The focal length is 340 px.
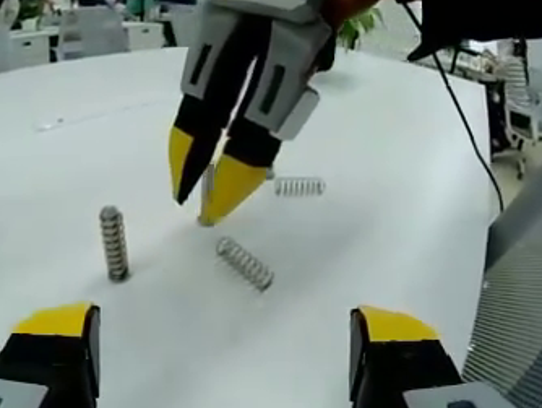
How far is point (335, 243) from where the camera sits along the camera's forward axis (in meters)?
0.298

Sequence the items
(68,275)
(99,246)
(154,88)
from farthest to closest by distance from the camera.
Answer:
(154,88) > (99,246) > (68,275)

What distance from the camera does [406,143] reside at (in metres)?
0.538

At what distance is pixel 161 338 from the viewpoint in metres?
0.193

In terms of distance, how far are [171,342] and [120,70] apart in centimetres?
84.9

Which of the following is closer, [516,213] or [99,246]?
[99,246]

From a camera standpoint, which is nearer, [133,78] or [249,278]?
[249,278]

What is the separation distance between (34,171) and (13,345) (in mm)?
337

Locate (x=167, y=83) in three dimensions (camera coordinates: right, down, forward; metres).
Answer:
(-0.235, -0.273, 0.724)

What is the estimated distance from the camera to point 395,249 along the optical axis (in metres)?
0.296

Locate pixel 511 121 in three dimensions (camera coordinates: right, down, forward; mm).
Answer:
(2352, -676, 2640)

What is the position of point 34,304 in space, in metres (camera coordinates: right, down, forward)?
(-0.157, 0.076, 0.187)

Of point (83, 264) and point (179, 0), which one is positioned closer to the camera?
point (83, 264)

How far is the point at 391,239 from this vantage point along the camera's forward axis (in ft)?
1.017

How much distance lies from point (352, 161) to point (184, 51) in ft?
3.425

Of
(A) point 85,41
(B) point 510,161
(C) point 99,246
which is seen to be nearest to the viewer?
(C) point 99,246

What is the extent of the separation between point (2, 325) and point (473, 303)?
0.345 meters

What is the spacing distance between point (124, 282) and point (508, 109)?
3.386 m

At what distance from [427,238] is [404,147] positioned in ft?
0.831

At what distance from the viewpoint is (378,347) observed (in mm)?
91

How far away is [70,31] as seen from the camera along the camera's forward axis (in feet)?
6.943

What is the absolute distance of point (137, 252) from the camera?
0.254 m

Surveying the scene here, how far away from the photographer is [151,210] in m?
0.305
